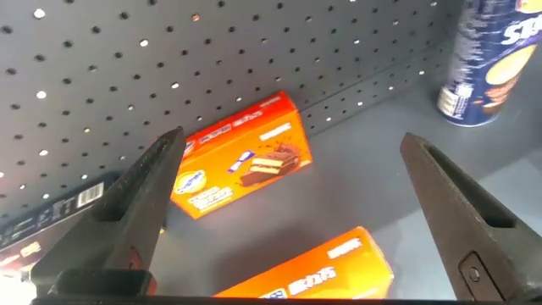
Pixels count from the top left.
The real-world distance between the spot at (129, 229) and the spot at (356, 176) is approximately 12.0 inches.
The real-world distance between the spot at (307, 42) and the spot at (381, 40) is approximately 3.9 inches.
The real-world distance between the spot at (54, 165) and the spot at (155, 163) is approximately 9.4 inches.
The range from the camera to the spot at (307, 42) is 11.4 inches.
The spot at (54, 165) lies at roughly 10.6 inches from the camera.
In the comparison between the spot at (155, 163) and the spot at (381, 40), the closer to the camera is the spot at (155, 163).
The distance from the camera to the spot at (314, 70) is 12.6 inches.
